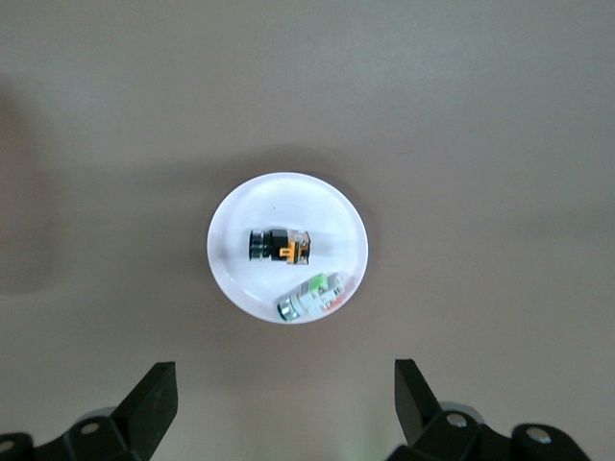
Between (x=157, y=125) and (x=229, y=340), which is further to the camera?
(x=229, y=340)

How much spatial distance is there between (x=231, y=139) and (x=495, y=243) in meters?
0.326

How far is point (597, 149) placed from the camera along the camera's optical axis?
397 millimetres

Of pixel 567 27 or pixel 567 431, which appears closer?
pixel 567 27

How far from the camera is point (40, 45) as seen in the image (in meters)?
0.385

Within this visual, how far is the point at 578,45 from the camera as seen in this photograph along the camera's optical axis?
36.7 centimetres

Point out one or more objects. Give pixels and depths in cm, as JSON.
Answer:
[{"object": "green-and-white component", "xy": [312, 295], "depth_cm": 42.3}, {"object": "small pale plate", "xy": [231, 273], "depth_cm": 44.9}, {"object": "orange switch", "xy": [281, 247], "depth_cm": 40.3}]

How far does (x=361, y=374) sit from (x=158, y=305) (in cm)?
28.1

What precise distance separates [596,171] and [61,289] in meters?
0.651

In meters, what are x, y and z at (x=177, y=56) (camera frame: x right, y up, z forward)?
(-0.138, 0.183, 0.384)

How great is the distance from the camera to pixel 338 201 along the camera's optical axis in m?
0.419

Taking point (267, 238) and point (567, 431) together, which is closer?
point (267, 238)

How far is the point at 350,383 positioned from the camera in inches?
19.70

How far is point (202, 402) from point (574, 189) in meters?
0.542

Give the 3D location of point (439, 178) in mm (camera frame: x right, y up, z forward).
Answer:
(144, 60, 412)

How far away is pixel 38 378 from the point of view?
0.517 meters

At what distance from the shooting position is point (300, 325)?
47.6 centimetres

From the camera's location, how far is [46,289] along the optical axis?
0.473m
